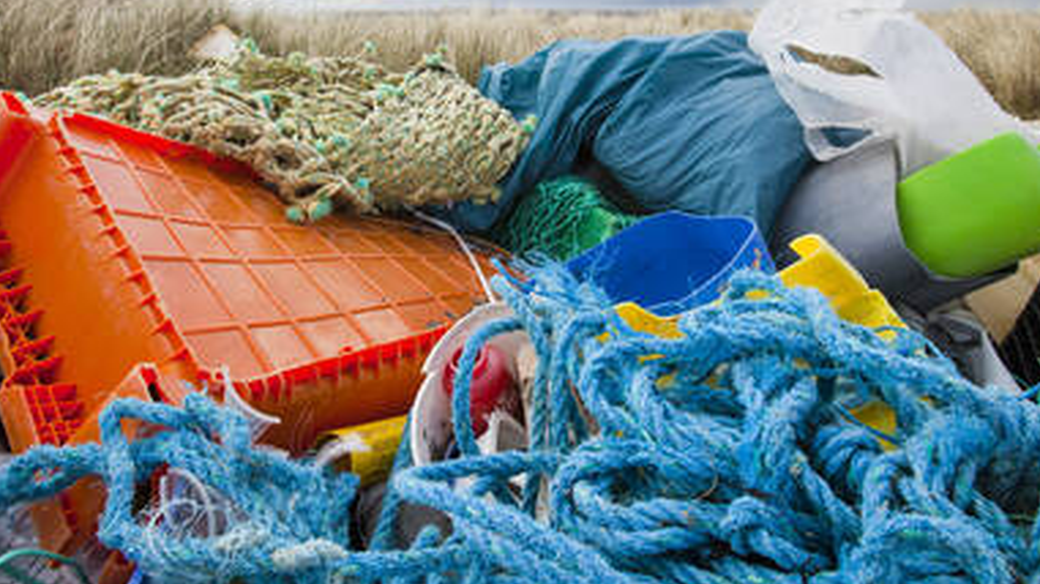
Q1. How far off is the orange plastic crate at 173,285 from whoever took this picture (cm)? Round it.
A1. Roughly 88 cm.

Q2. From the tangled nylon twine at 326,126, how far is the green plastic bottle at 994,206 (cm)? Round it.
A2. About 84 cm.

